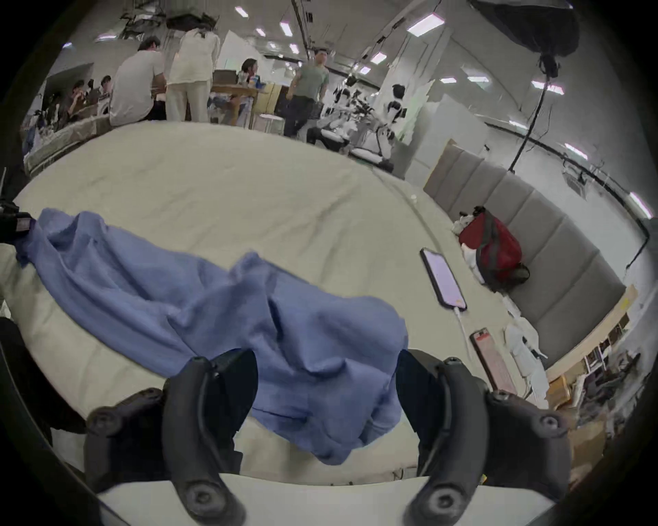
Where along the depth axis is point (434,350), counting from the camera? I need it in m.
Somewhere near 0.228 metres.
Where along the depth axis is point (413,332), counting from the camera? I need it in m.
Somewhere near 0.240 metres.
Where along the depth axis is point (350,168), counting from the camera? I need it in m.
Somewhere near 0.748 metres.
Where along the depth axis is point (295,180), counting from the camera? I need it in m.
Somewhere near 0.452 metres.
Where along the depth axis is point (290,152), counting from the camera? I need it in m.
Somewhere near 0.656 metres.
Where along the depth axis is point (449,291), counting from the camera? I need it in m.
Somewhere near 0.336 metres.
